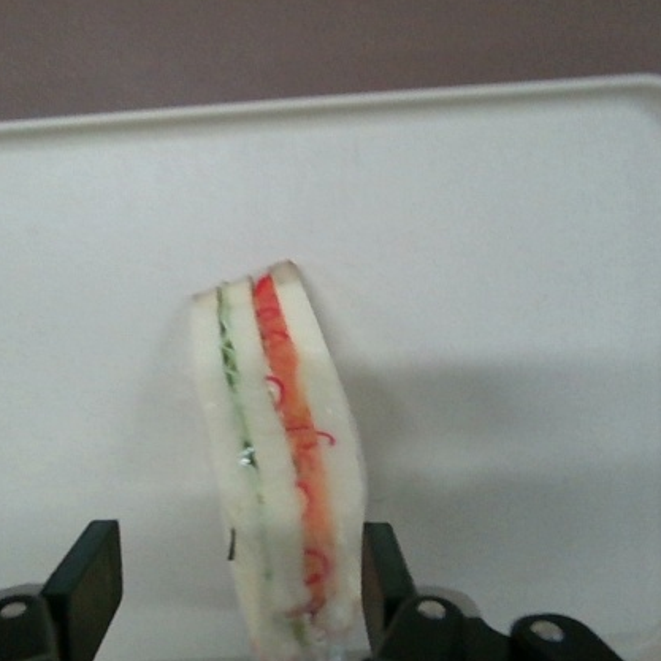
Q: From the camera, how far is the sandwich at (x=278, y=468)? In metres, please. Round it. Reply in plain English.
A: The sandwich at (x=278, y=468) sits 0.20m from the camera.
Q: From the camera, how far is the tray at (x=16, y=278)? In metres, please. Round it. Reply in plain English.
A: The tray at (x=16, y=278) sits 0.27m from the camera.
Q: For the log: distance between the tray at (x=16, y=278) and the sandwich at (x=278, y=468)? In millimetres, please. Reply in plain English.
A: A string stretched from the tray at (x=16, y=278) to the sandwich at (x=278, y=468) would measure 147mm.
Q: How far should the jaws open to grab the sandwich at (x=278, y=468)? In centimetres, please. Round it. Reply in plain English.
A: The real width of the sandwich at (x=278, y=468) is roughly 5cm.
